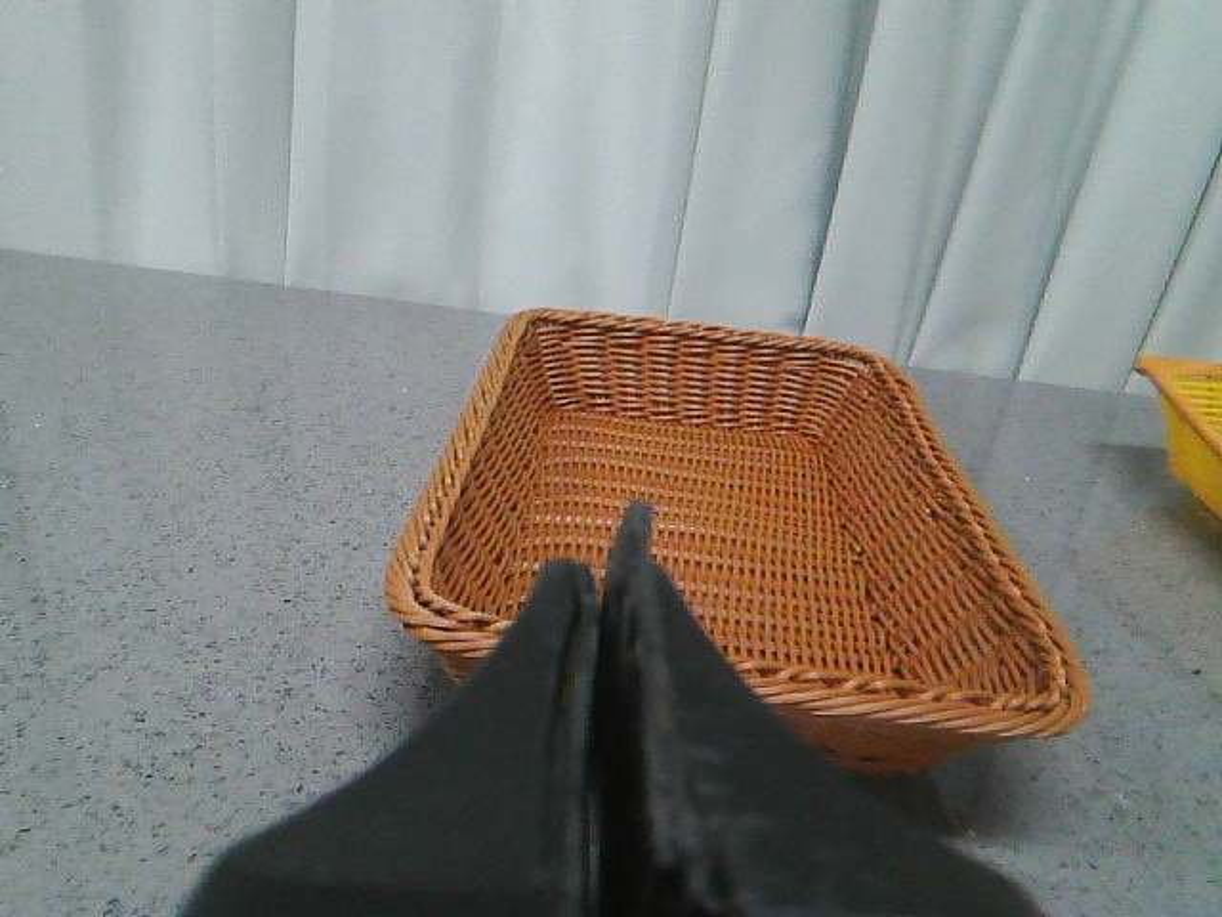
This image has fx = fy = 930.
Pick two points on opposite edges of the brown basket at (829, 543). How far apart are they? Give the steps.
Real size: about 24.4 cm
Opposite edges: (442, 461), (1044, 602)
Size in the image = sqrt((1044 - 442)^2 + (602 - 461)^2) = 618 px
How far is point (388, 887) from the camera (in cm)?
4.9
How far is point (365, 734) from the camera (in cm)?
34.0
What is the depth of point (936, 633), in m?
0.40
